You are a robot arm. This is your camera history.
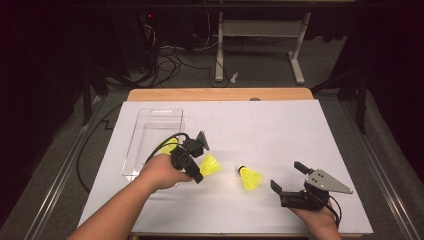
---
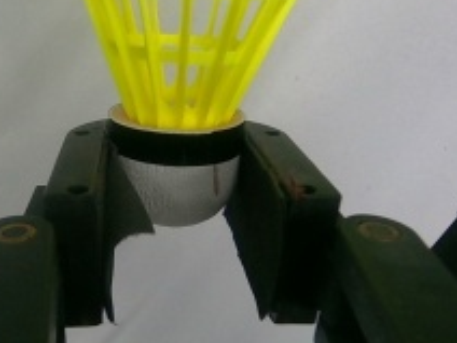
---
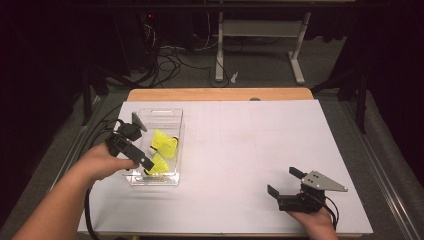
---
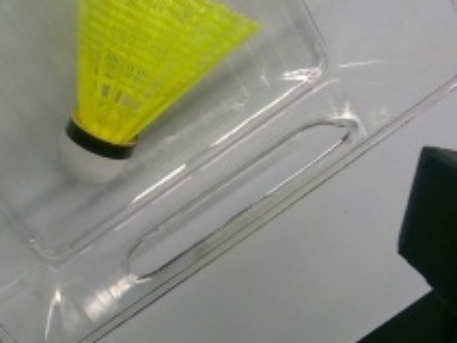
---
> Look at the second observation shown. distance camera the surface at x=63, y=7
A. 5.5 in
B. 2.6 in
A. 5.5 in
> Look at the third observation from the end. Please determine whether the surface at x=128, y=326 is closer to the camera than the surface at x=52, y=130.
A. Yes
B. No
B. No
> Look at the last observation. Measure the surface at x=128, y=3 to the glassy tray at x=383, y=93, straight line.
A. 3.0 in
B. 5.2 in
B. 5.2 in
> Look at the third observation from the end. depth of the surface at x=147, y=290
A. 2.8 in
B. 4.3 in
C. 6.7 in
C. 6.7 in
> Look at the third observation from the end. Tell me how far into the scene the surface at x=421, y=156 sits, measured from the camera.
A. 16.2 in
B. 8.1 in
B. 8.1 in
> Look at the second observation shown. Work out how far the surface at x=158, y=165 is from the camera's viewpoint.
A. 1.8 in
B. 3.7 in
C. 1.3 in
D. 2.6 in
B. 3.7 in
